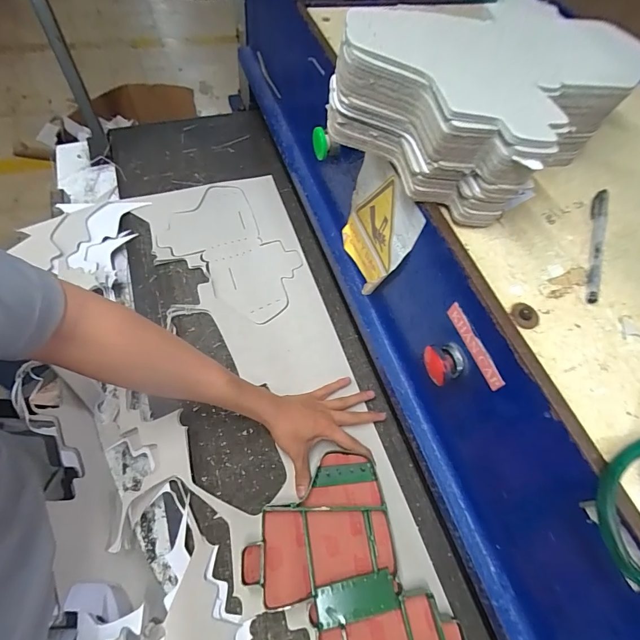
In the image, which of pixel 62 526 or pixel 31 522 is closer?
pixel 31 522

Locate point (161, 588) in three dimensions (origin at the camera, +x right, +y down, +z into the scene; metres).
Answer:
(-0.199, 0.337, 0.459)

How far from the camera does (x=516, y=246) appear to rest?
0.33 m

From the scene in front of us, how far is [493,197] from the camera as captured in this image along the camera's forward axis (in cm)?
30.5

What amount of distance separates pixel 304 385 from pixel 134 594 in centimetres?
32.6

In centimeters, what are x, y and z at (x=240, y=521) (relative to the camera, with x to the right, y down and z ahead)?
(-10.5, 26.6, 48.3)

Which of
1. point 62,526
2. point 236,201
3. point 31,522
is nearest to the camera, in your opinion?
point 31,522

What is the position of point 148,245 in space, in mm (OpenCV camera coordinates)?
(-317, -138, 676)

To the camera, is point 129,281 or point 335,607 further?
point 129,281

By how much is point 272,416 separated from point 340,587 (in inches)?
8.54

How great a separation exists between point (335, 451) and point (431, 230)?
322 millimetres

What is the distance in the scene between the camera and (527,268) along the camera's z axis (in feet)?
1.06

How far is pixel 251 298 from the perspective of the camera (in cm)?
63.8

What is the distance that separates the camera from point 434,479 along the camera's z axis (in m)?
0.41

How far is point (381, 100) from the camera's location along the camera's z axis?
31.0 cm

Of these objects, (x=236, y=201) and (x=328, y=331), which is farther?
(x=236, y=201)

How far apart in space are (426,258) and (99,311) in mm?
324

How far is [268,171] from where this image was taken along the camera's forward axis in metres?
0.79

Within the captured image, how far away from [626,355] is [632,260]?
0.360 feet

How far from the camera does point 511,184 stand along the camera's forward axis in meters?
0.29

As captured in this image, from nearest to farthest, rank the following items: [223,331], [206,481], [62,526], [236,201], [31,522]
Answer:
[31,522], [62,526], [206,481], [223,331], [236,201]

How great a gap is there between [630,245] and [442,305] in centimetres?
19.0

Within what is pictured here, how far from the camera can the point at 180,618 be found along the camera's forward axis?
41.4 centimetres
